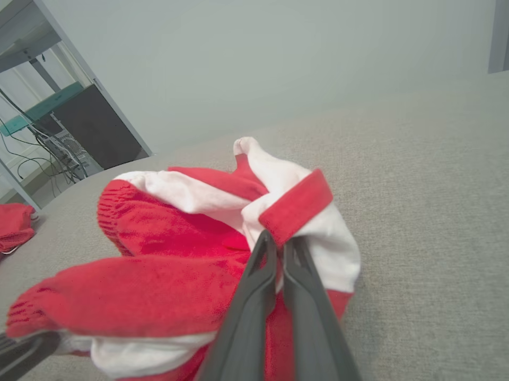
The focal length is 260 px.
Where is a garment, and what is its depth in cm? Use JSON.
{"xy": [134, 306], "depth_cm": 8.4}
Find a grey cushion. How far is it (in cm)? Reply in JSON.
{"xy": [466, 164], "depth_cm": 19.4}
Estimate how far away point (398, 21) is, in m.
0.504
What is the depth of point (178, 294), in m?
0.087
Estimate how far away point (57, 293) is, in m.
0.086
